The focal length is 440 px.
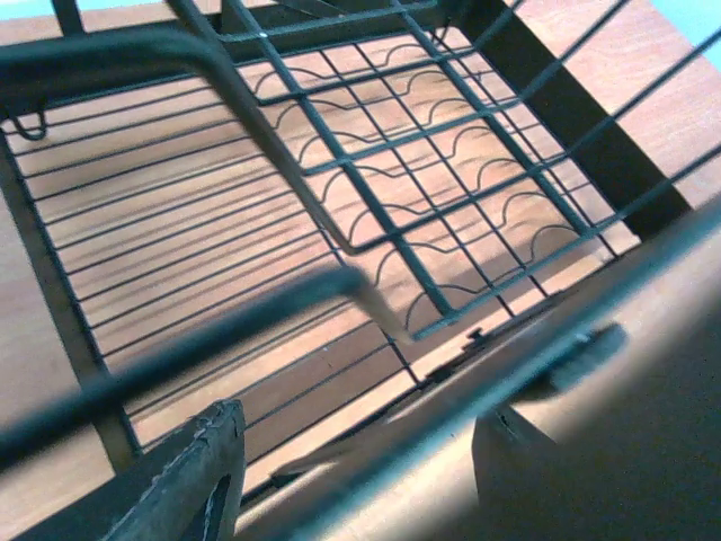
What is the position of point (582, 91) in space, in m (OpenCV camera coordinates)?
(0.190, -0.148, 0.368)

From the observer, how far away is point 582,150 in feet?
1.265

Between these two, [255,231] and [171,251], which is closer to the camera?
[171,251]

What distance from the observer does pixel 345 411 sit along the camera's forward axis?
0.906 feet

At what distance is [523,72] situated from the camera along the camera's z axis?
0.418m

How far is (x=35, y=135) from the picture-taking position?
0.297m

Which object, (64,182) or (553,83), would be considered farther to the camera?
(553,83)

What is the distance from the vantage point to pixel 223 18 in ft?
1.140

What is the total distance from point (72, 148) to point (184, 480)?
0.310 metres

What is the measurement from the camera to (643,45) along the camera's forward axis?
0.571m

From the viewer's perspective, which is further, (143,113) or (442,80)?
(442,80)

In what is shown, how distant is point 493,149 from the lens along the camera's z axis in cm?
40.9

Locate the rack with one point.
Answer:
(372, 192)

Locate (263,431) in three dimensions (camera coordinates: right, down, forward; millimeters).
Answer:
(-55, 97, 259)

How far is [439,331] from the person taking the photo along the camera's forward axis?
316 mm

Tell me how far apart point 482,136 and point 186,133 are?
0.854 ft

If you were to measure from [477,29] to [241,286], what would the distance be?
0.356 metres

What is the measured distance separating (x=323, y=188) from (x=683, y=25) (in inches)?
24.75
